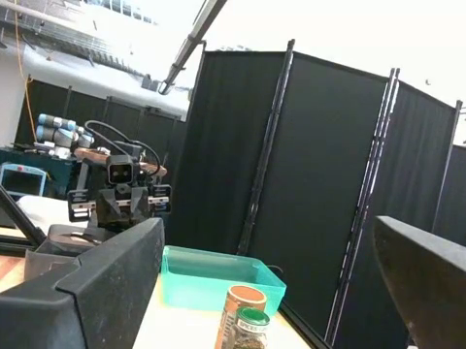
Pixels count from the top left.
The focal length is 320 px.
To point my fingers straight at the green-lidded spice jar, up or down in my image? From the wrist cam's viewpoint, getting the tool on the green-lidded spice jar means going down.
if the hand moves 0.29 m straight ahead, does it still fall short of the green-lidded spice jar no
